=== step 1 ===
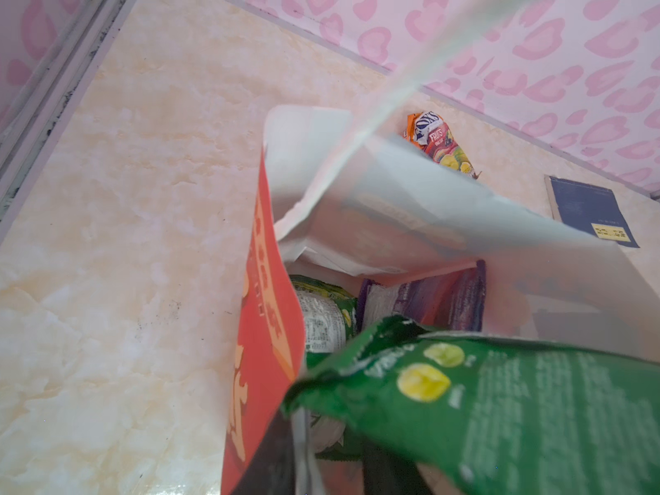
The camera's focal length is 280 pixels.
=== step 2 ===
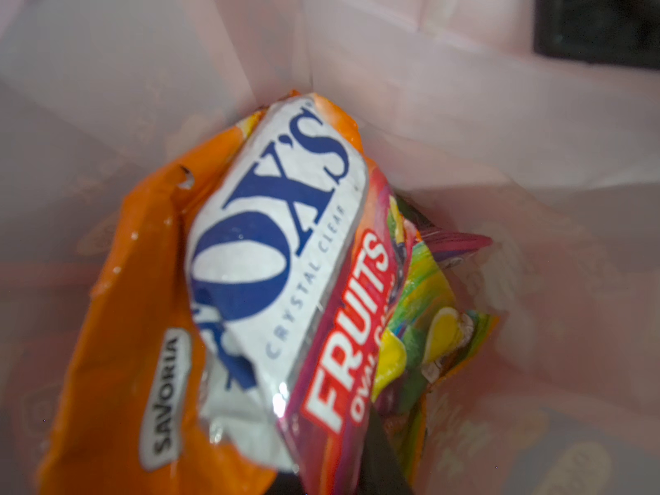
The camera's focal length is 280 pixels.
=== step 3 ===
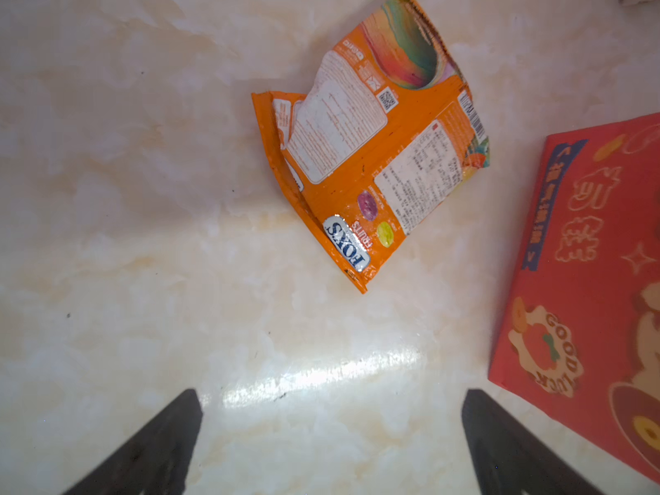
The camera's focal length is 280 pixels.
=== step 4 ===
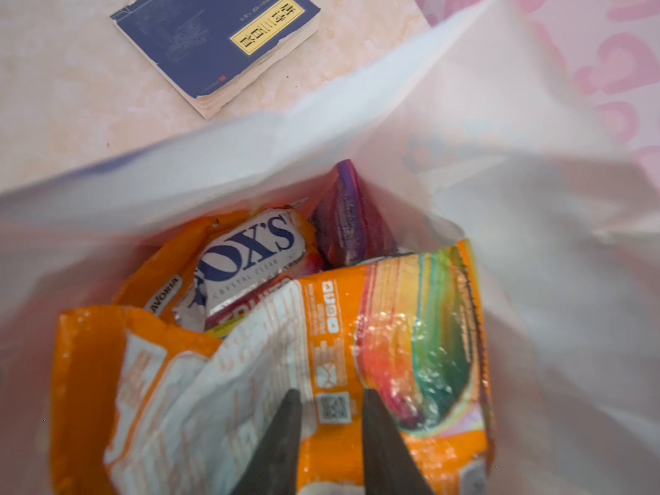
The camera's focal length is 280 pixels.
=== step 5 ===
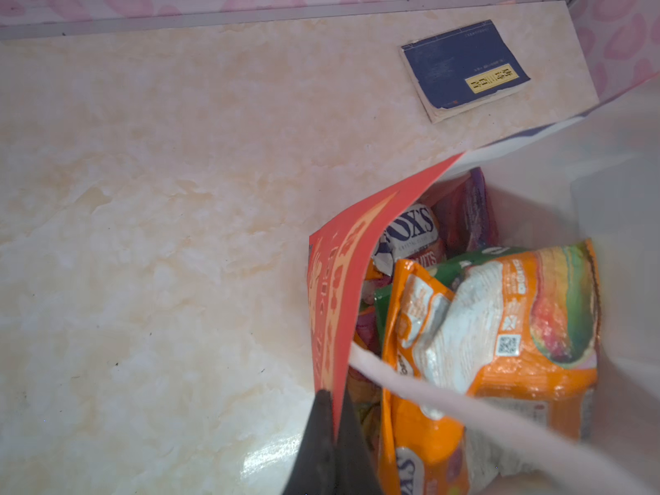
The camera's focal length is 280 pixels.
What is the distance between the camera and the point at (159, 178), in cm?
Somewhere near 37.1 cm.
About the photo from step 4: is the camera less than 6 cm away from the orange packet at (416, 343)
No
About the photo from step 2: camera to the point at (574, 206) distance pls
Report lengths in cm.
It's 9.0 cm away.
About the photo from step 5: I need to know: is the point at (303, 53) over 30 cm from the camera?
Yes
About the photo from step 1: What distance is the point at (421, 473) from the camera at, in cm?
Estimated at 6.2 cm.
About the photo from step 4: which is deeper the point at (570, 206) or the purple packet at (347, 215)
The purple packet at (347, 215), it's more distant.
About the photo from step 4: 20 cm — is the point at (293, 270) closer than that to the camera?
Yes
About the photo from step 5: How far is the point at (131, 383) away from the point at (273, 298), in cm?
About 18.8 cm.
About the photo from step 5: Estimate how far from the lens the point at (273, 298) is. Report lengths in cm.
Around 37.1 cm.
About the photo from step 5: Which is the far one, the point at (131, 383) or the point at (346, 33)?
The point at (346, 33), I'd say.
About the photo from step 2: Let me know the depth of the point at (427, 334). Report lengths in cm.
11.1 cm, roughly.
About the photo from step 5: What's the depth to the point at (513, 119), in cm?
Close to 47.3 cm.
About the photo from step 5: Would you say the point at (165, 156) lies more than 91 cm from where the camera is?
No
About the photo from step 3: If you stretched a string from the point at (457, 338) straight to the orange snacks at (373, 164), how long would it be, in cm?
Somewhere around 15.8 cm.
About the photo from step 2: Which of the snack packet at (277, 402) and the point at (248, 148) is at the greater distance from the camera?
The point at (248, 148) is the farther one.
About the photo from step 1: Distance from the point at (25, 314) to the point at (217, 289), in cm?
Estimated: 17.0 cm.
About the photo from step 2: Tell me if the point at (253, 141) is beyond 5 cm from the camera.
Yes
